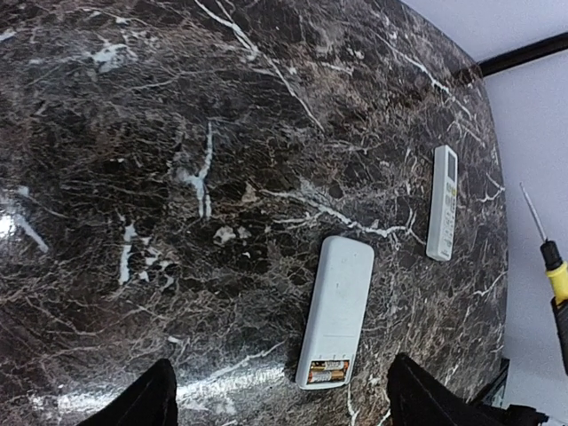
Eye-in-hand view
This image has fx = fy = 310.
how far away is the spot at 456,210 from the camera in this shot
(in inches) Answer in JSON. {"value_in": 15.3}
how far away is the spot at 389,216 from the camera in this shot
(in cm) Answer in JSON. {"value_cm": 30.4}
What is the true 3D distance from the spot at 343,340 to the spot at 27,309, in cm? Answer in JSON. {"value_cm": 24.0}
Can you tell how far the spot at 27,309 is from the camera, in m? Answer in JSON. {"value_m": 0.140}
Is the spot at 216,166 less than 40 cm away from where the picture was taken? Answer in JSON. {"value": true}
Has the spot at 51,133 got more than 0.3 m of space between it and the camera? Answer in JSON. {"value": false}
